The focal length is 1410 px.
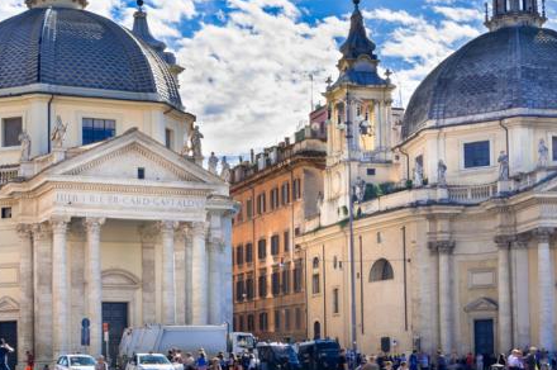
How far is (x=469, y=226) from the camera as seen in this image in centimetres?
7708

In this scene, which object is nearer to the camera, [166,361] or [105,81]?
[166,361]

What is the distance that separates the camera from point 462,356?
249 ft

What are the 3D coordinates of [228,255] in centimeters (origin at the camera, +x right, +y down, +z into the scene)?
(-266, 374, 7529)

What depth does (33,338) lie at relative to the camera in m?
65.8

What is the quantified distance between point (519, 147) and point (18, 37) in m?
27.2

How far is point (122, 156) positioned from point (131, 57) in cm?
845

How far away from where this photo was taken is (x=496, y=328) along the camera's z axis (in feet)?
248

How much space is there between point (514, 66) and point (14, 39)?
27.4 metres

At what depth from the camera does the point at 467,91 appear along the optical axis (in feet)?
259

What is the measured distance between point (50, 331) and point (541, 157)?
88.5ft

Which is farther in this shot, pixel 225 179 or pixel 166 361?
pixel 225 179

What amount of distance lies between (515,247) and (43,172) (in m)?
25.4

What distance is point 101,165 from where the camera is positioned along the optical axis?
65.1m

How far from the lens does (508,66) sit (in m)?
78.7

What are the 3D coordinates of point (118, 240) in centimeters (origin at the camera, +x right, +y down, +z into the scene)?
(-776, 267, 6844)

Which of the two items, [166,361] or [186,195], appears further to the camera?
[186,195]

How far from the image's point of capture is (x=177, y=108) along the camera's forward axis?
74.1 m

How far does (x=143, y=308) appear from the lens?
68.5 m

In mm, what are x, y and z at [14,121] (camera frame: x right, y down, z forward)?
(-13095, -3170, 69897)

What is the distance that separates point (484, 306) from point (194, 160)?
17424mm
